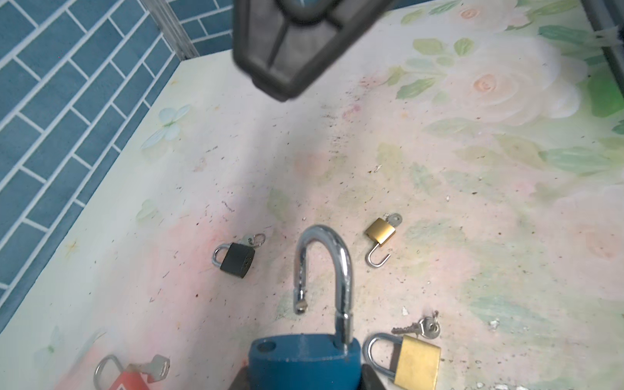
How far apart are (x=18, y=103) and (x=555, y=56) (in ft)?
2.363

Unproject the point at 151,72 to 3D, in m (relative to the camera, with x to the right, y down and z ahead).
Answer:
(-0.362, -0.253, 0.607)

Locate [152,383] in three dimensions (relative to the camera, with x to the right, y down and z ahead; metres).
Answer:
(-0.159, 0.175, 0.234)

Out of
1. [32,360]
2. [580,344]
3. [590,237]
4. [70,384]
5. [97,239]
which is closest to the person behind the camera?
[580,344]

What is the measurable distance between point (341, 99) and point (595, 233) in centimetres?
29.9

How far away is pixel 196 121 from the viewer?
1.571 feet

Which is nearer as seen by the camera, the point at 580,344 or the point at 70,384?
the point at 580,344

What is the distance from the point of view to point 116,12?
0.544 m

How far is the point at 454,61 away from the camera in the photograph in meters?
0.366

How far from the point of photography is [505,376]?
17.2 cm

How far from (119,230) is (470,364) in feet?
1.488

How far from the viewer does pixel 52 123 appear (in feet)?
1.418

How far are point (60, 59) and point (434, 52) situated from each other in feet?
1.949

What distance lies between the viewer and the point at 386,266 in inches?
9.34

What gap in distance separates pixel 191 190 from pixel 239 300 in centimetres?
19.0

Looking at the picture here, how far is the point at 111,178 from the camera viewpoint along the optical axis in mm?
461

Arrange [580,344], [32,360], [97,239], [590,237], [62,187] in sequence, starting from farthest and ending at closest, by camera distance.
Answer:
[62,187] → [97,239] → [32,360] → [590,237] → [580,344]

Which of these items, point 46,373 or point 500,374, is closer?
point 500,374

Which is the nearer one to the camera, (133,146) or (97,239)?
(97,239)

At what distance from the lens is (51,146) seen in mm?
427

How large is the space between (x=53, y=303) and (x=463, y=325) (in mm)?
500

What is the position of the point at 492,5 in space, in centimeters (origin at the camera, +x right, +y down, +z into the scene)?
(25.4, -24.6, 40.8)

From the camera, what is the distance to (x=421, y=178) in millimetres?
280
